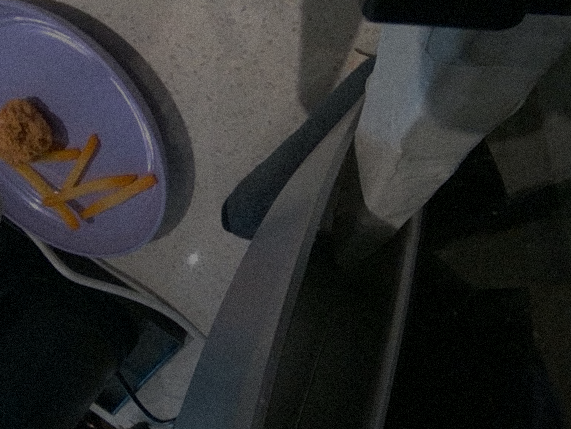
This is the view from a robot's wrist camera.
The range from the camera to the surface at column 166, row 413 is 52 cm.
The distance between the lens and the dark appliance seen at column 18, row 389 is 34 cm.
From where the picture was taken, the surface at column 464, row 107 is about 8 cm away.
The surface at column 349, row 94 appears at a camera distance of 22 cm.
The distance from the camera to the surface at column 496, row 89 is 8 cm.
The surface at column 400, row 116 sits 9 cm from the camera.
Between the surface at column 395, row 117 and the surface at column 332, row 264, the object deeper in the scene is the surface at column 332, row 264.
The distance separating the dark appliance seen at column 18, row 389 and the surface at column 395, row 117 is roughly 36 cm.
